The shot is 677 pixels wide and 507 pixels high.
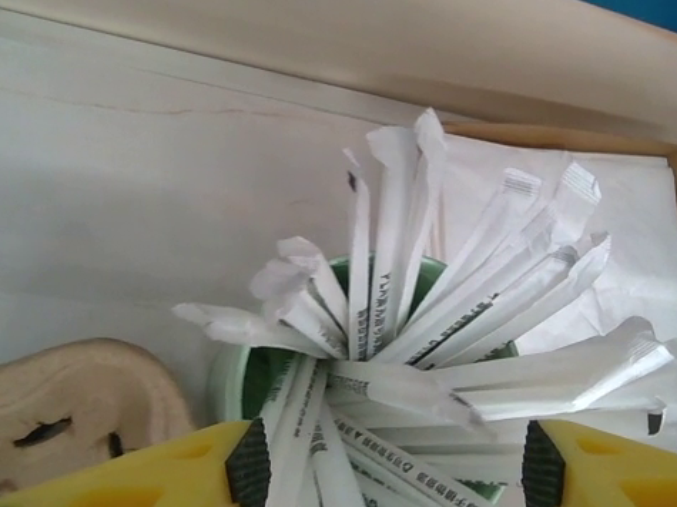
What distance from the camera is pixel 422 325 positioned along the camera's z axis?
8.16 inches

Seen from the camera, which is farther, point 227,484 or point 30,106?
point 30,106

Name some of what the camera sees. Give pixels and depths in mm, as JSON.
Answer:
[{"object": "wrapped straws", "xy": [414, 311], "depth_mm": 211}]

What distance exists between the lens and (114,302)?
1.041ft

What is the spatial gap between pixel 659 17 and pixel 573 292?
222 mm

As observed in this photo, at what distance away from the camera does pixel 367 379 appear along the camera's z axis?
0.618 ft

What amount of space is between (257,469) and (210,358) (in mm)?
242

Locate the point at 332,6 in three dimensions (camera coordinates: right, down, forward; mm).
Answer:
(-3, -143, 321)

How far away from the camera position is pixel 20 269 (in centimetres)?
31.0

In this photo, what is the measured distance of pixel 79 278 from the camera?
316mm

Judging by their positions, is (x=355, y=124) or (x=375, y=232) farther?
(x=355, y=124)

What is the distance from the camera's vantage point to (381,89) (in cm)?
40.4

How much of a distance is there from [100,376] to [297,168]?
187 mm

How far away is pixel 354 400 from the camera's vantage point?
0.208 metres

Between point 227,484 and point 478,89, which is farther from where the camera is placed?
point 478,89

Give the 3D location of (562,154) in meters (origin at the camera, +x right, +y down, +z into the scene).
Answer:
(0.154, -0.068, 0.373)

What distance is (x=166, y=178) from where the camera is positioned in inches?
13.43

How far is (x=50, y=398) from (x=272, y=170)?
0.189 metres
